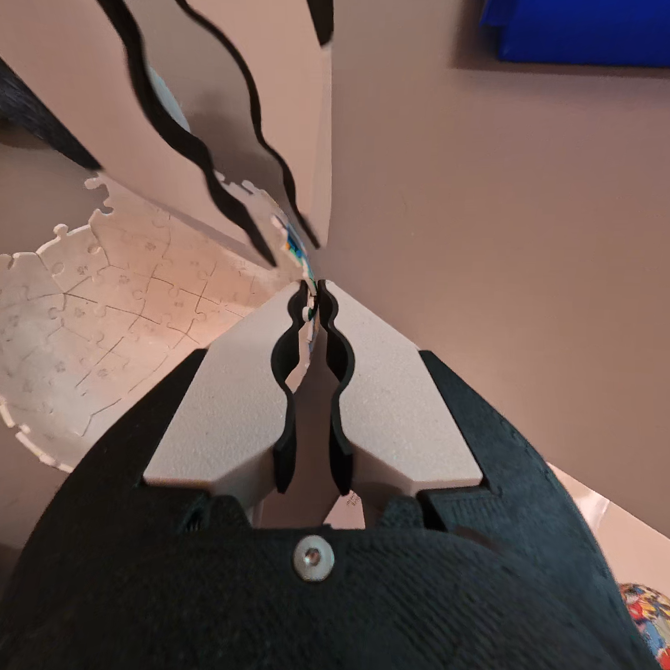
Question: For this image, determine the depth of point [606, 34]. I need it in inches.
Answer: ~8.0 in

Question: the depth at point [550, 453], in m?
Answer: ~0.189 m

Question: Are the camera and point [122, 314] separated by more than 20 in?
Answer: no

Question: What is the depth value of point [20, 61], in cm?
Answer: ~6.8 cm

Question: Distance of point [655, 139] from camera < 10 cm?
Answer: no

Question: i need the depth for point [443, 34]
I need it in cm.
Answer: ~24.0 cm

